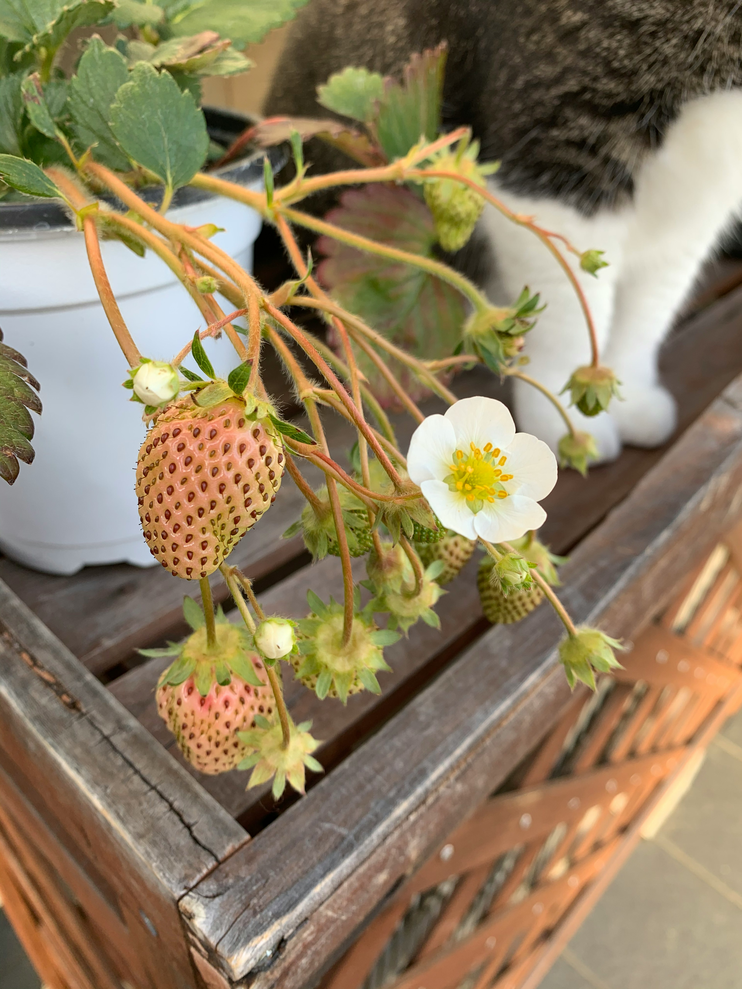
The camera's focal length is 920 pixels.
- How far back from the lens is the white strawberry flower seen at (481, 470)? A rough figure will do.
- 7in
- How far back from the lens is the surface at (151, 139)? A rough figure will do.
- 9in
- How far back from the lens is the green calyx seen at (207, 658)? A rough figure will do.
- 8in
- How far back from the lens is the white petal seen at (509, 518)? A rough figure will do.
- 7in
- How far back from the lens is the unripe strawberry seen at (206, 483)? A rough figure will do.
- 6in
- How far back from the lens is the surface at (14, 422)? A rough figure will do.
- 8in
